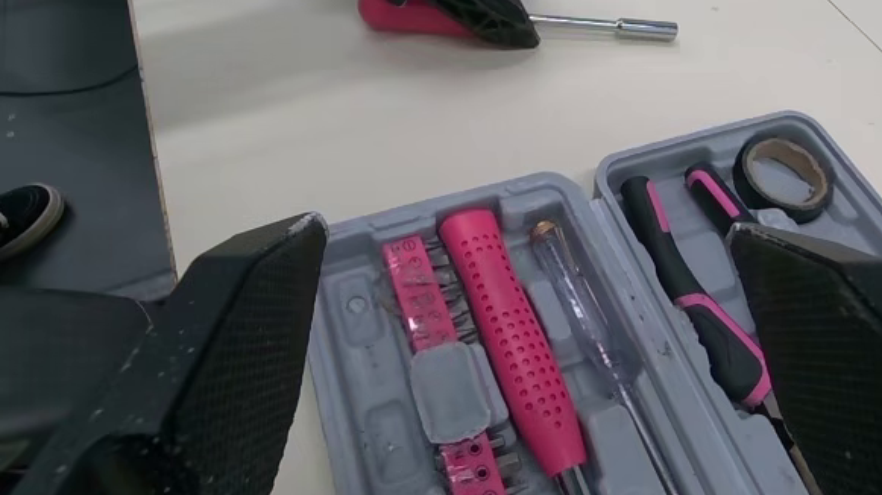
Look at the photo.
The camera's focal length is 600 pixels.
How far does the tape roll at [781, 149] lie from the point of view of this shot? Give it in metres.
0.275 m.
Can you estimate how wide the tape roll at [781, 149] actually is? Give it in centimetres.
4.4 cm.
